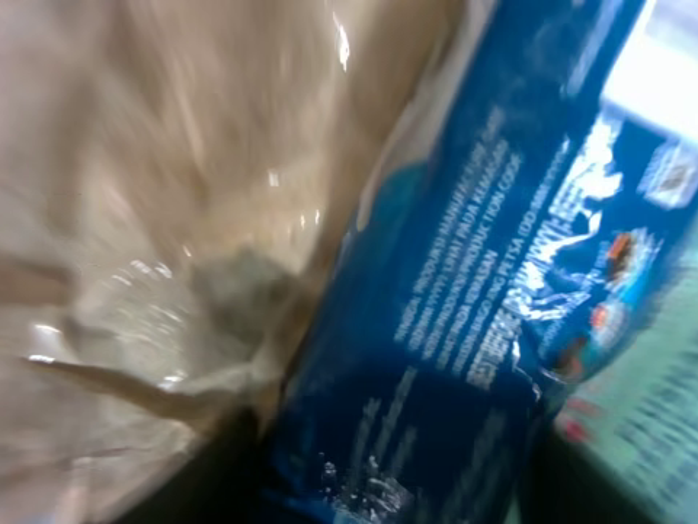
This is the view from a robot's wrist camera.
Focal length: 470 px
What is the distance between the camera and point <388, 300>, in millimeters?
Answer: It's about 64mm away.
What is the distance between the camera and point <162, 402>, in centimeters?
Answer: I'd say 9.2cm.
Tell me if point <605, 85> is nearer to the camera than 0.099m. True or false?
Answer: True.
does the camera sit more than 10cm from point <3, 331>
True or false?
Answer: False.
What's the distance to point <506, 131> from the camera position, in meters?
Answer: 0.058m or so.
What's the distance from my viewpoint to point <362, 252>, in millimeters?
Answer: Approximately 67mm.
